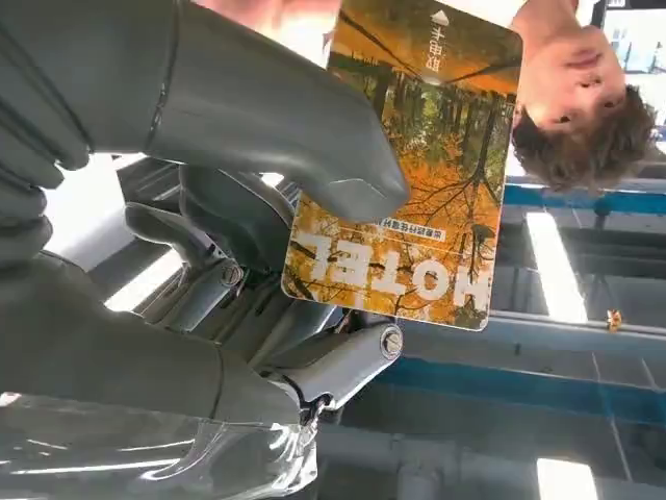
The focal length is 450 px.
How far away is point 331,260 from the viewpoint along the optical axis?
123mm

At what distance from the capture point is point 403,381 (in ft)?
7.264

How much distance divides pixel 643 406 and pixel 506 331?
70.8 centimetres

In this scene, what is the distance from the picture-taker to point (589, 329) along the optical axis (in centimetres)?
222.7

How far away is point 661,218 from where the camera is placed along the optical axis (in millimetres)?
3826

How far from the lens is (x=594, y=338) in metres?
2.231

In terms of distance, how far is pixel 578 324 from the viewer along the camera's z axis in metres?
2.268

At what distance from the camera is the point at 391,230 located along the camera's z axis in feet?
0.405

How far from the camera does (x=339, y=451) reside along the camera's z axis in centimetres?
207.3

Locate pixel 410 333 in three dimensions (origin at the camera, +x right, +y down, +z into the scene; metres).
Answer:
(0.453, 0.488, 2.596)

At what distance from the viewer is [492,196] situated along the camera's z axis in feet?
0.422

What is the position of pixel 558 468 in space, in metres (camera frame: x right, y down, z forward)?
(0.873, 0.847, 1.671)

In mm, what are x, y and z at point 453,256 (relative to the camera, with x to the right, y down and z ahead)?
(34, 2, 127)
